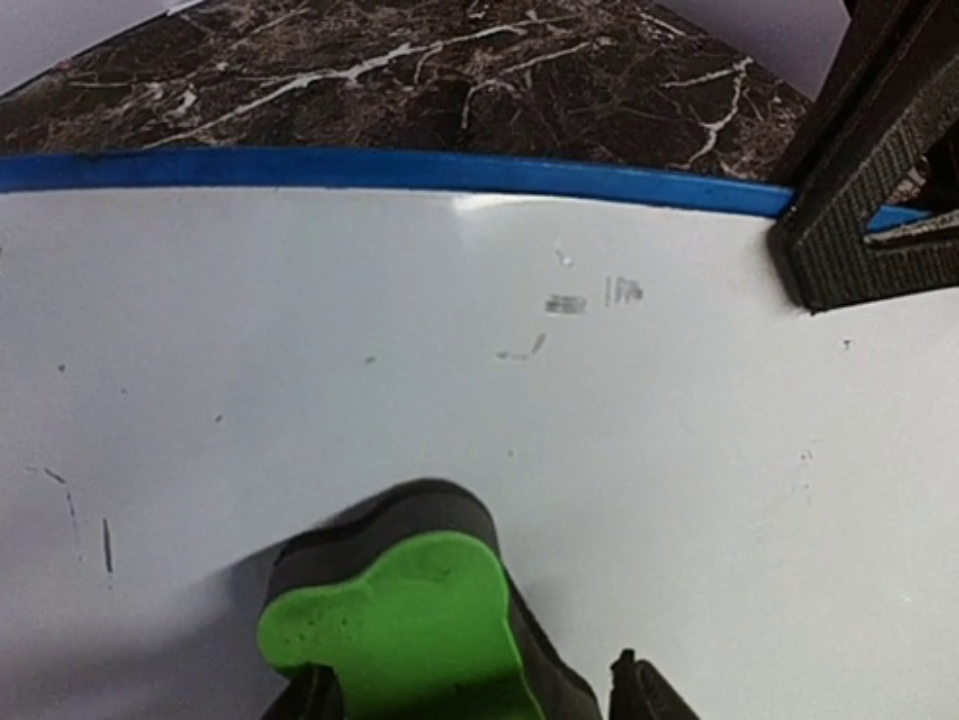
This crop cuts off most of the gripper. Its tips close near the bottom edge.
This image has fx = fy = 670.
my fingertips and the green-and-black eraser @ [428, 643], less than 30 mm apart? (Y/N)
Y
